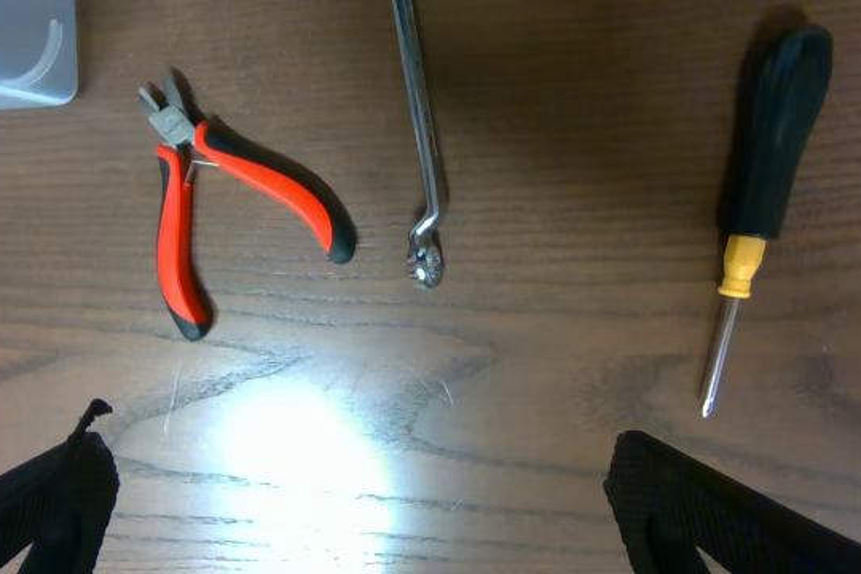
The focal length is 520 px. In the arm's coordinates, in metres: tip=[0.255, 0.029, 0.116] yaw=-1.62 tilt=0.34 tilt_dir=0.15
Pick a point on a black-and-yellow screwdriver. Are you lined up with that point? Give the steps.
Black-and-yellow screwdriver: pixel (785, 94)
Spot straight below the gripper: (378, 337)
Offset right in the image: about 0.145 m
Offset up in the image: about 0.095 m
Image right, in the arm's axes = (cos(yaw), sin(yaw)) = (cos(-1.62), sin(-1.62)) = (-0.049, -0.999)
Image up, in the arm's axes = (-sin(yaw), cos(yaw)) = (0.999, -0.049)
Move = offset right * image right + offset up * image up = 0.145 * (-0.049, -0.999) + 0.095 * (0.999, -0.049) = (0.088, -0.150) m
Target = tip + move = (0.255, 0.029) + (0.088, -0.150) = (0.343, -0.121) m
Length of the move = sqrt(0.088^2 + (-0.150)^2) = 0.174 m
Lined up (within 0.02 m)? 0.174 >= 0.02, so no
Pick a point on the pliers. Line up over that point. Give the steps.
Pliers: pixel (243, 158)
Spot straight below the gripper: (378, 337)
Offset right in the image: about -0.056 m
Offset up in the image: about 0.073 m
Image right, in the arm's axes = (cos(yaw), sin(yaw)) = (cos(-1.62), sin(-1.62)) = (-0.049, -0.999)
Image up, in the arm's axes = (-sin(yaw), cos(yaw)) = (0.999, -0.049)
Move = offset right * image right + offset up * image up = -0.056 * (-0.049, -0.999) + 0.073 * (0.999, -0.049) = (0.076, 0.052) m
Target = tip + move = (0.255, 0.029) + (0.076, 0.052) = (0.331, 0.081) m
Length of the move = sqrt(0.076^2 + 0.052^2) = 0.092 m
Lined up to begin with (within 0.02 m)? 0.092 >= 0.02, so no
